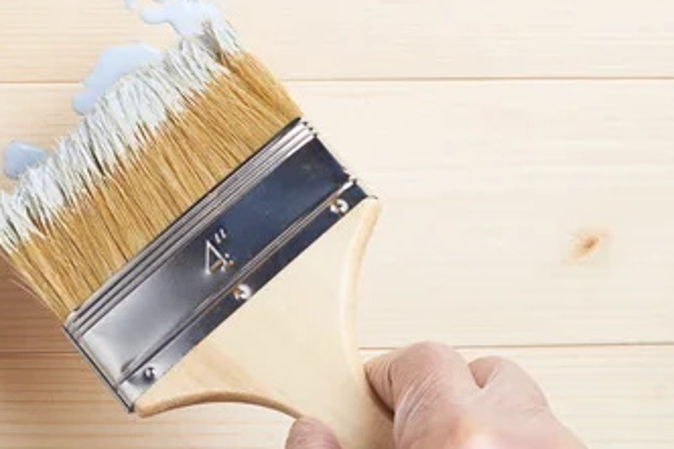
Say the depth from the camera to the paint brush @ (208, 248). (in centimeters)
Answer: 63.9
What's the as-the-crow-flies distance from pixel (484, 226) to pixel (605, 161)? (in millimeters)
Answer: 50
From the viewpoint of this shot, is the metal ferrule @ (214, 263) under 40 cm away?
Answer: No.
